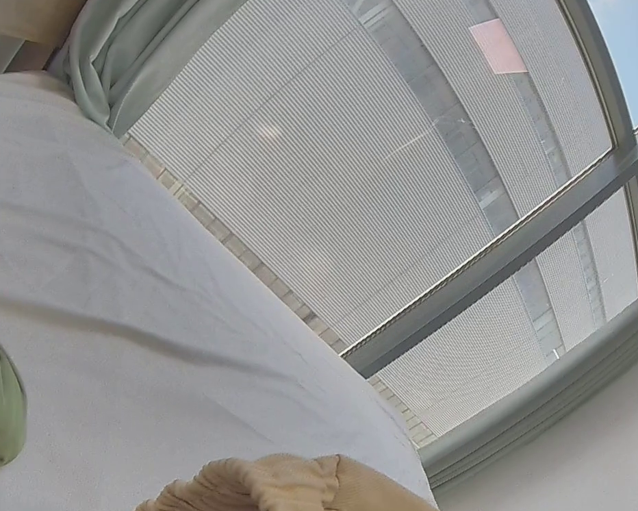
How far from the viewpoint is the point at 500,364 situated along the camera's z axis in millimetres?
1658

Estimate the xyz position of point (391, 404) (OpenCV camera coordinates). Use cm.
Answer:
(36.3, 70.7, 159.9)

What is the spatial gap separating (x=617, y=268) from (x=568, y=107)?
90.8cm

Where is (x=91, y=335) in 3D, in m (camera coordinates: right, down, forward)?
(-0.314, 0.100, 0.423)

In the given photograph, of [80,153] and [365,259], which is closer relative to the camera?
[80,153]

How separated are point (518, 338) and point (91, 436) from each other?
1.823 meters

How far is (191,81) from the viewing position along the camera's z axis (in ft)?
3.615

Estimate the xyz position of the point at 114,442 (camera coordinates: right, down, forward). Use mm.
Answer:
(-242, 211, 337)

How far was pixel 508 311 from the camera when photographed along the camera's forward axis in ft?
5.071

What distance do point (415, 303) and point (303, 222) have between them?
0.625 meters

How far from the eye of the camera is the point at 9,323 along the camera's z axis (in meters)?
0.321

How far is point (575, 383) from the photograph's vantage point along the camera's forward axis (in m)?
1.620

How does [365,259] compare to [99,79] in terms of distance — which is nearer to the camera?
[99,79]

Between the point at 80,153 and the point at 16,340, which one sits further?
the point at 80,153

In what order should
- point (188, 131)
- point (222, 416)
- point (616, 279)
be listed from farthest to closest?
point (616, 279) > point (188, 131) > point (222, 416)

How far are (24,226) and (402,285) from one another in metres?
1.364

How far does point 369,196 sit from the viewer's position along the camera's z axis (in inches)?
53.59

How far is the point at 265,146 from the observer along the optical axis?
1.230 meters

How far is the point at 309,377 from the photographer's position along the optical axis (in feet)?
3.219

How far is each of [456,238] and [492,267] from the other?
194 millimetres

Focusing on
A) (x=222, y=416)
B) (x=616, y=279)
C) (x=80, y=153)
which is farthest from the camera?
(x=616, y=279)

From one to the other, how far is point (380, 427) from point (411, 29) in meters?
1.431

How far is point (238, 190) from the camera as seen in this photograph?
49.79 inches
